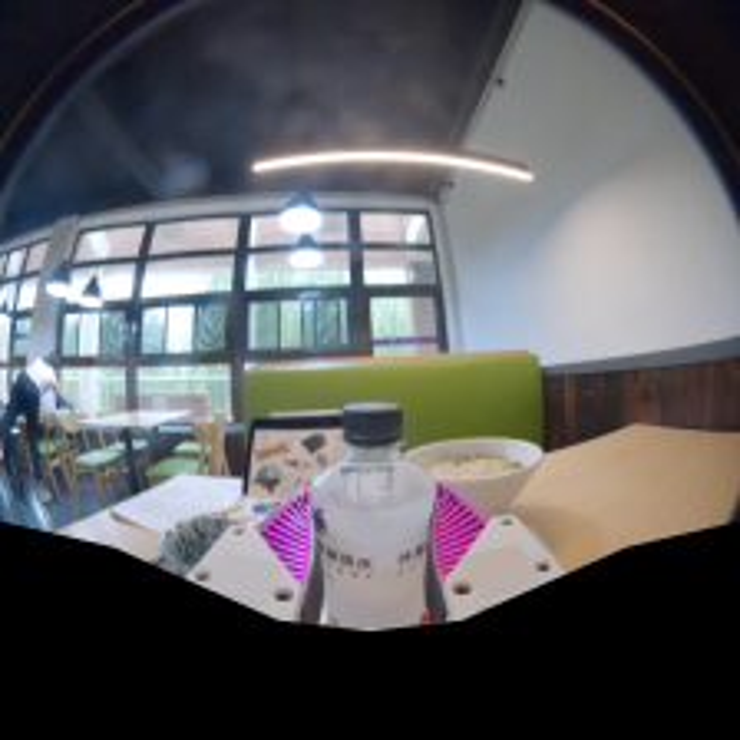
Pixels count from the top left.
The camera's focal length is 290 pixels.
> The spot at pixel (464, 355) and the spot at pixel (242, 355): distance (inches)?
97.4
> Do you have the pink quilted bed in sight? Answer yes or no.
no
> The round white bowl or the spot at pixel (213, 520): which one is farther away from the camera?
round white bowl
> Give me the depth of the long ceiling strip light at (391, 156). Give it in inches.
36.4
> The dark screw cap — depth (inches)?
4.3
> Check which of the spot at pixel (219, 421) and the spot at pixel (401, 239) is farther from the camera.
spot at pixel (401, 239)
